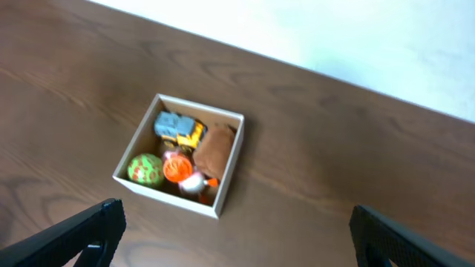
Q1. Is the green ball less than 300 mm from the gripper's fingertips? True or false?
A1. false

